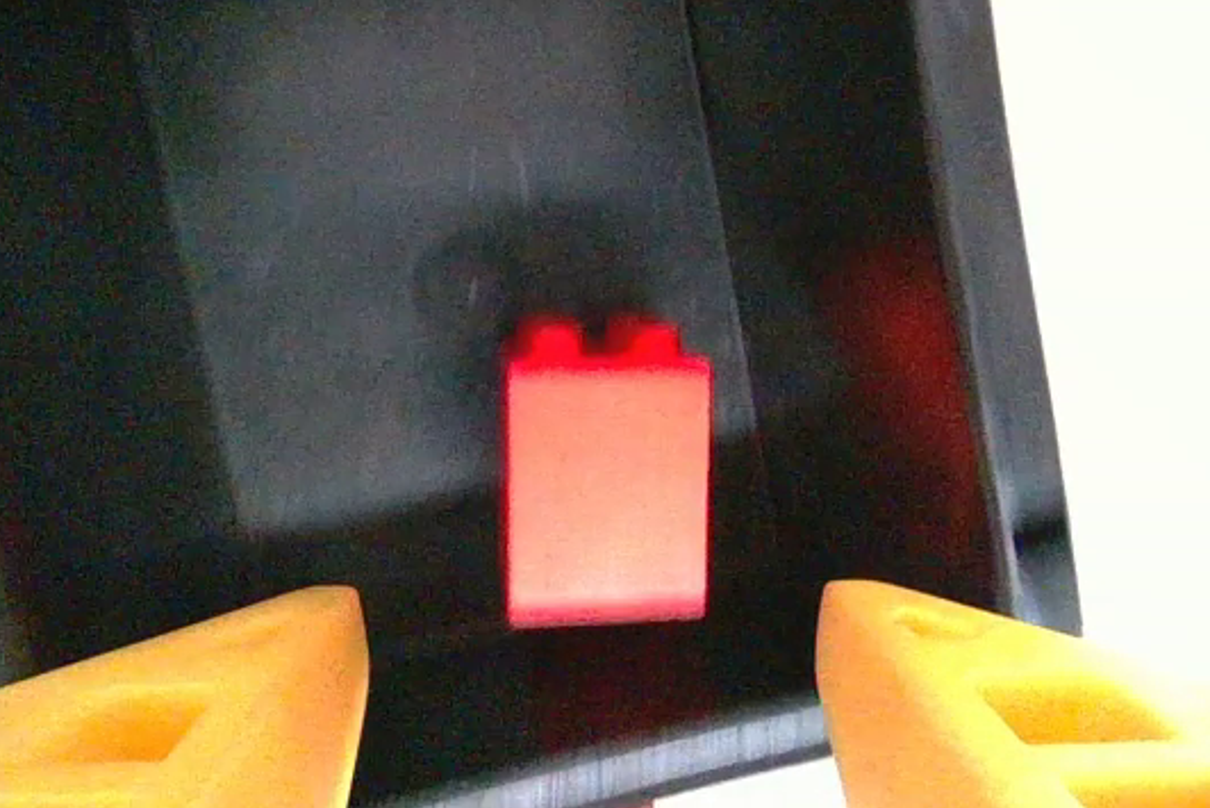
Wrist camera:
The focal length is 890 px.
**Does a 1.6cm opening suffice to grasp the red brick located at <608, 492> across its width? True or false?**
False

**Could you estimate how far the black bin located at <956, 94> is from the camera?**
9cm

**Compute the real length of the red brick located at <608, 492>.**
5cm

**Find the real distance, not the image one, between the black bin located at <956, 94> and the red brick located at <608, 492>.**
7cm

